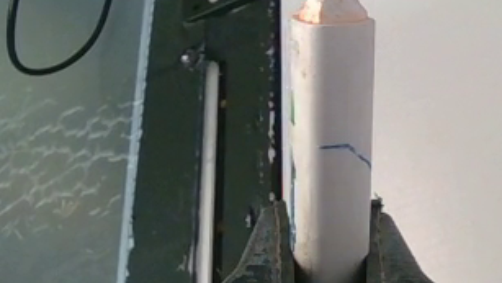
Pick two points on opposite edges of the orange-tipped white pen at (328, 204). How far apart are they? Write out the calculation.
Physical span ≈ 1.1 cm
Edge pixels: (291, 204), (368, 204)
Span in the image = 368 - 291 = 77 px
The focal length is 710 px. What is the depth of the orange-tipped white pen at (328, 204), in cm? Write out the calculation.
Depth = focal length × physical span / span in the image = 710 × 1.1 / 77 = 10.1 cm
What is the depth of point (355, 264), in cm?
10.8
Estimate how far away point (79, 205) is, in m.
0.536
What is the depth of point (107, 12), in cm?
61.4
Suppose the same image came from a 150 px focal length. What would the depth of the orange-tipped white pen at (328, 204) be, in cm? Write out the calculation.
Depth = focal length × physical span / span in the image = 150 × 1.1 / 77 = 2.1 cm
